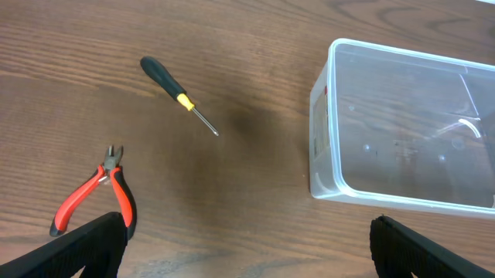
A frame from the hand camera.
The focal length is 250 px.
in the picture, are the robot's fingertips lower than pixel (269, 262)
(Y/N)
N

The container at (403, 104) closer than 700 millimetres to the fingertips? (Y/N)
Y

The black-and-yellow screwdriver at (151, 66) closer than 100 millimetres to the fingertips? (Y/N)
N

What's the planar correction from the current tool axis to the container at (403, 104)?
right 242 millimetres; down 51 millimetres

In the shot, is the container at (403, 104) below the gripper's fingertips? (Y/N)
N

